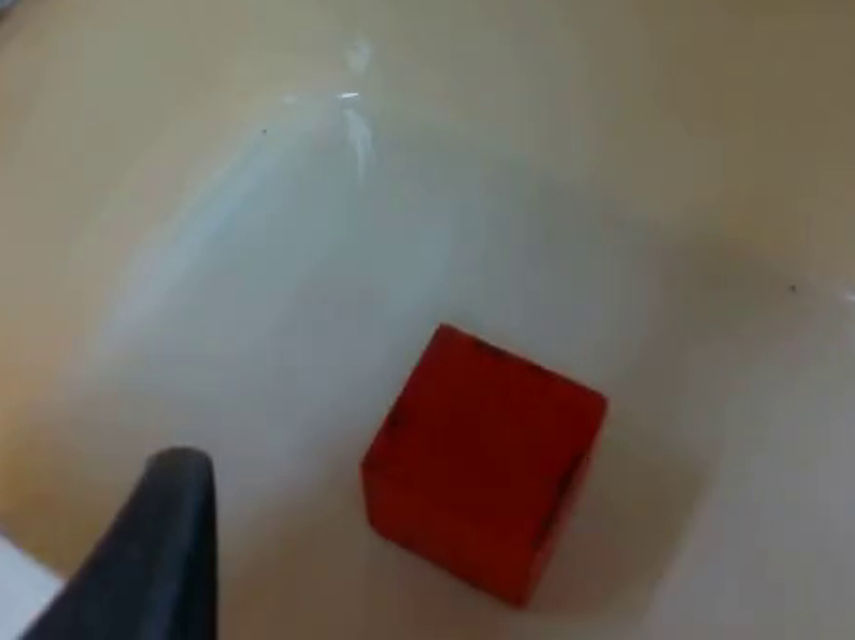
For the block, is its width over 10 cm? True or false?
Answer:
false
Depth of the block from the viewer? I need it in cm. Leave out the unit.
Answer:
29.1
